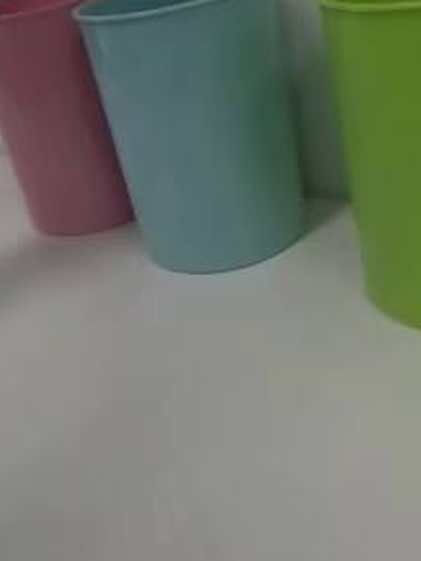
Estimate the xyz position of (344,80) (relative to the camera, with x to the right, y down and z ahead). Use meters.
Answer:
(0.077, -0.116, 0.433)

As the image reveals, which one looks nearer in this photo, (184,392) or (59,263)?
(184,392)

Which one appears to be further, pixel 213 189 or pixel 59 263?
pixel 59 263

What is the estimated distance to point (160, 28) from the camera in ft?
1.630

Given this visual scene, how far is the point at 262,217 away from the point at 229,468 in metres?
0.229

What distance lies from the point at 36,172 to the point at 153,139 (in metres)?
0.178

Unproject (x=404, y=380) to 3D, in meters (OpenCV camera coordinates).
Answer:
(0.117, 0.059, 0.467)

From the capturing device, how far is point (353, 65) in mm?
414

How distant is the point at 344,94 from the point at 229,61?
112 mm

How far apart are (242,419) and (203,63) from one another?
0.777 feet

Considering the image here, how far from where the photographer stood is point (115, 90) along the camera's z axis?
0.542 m

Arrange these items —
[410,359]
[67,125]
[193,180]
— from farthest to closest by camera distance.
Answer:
[67,125] → [193,180] → [410,359]

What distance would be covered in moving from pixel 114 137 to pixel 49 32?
0.342ft

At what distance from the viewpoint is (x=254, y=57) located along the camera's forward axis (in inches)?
21.06

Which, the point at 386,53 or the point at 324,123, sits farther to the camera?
the point at 324,123

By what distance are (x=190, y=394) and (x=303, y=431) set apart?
84 millimetres

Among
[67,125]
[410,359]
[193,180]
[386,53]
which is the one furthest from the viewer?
[67,125]

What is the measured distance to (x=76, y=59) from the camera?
2.016ft

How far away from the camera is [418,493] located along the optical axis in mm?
398

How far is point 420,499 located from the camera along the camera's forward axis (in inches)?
15.52

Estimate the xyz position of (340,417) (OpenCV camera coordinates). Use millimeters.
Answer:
(76, 79, 455)

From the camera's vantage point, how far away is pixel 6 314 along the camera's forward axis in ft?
2.059

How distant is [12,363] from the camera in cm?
56.8
